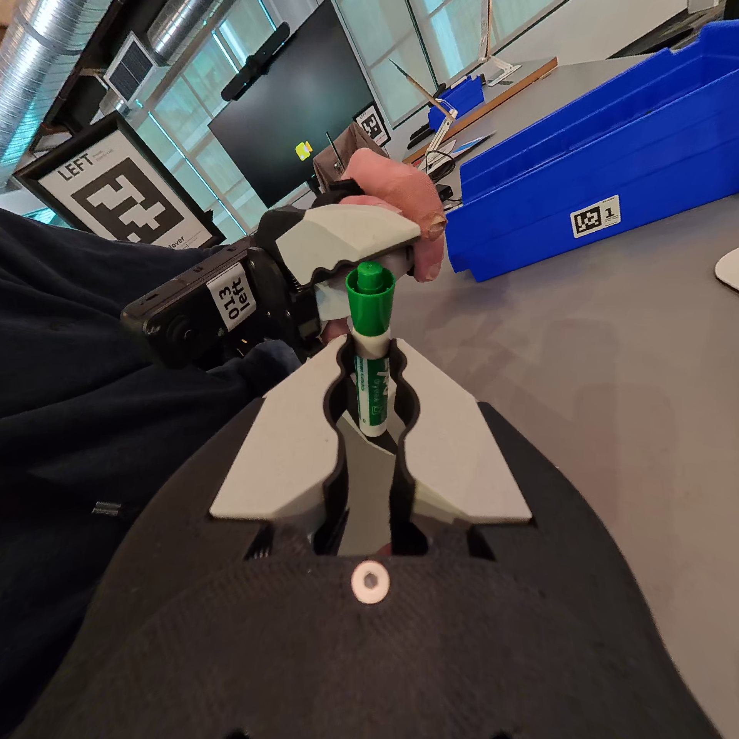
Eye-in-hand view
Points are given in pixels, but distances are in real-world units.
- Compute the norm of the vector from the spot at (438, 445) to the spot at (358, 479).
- The distance from the spot at (438, 445) to the spot at (358, 479) is 21.9 centimetres.
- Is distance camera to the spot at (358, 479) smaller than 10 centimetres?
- no
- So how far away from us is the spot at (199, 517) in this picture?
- The spot at (199, 517) appears at a camera distance of 6.2 centimetres.
